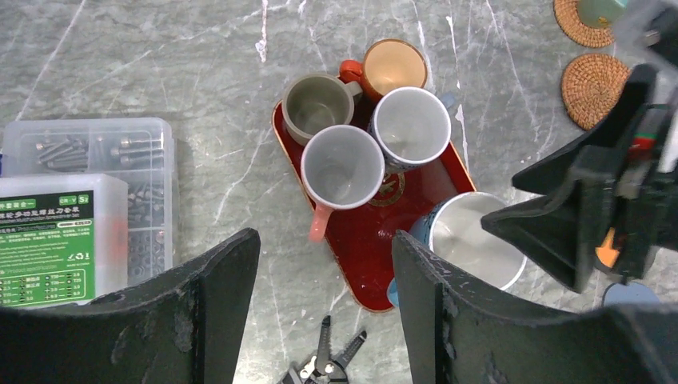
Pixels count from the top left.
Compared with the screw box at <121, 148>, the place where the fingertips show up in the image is lower.
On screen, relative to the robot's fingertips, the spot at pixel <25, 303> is lower.
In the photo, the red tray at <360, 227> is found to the right of the gripper.
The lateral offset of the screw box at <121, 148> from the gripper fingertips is 188 mm to the left.
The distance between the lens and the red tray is 365 mm.
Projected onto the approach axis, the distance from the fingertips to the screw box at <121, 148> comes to 141 mm.
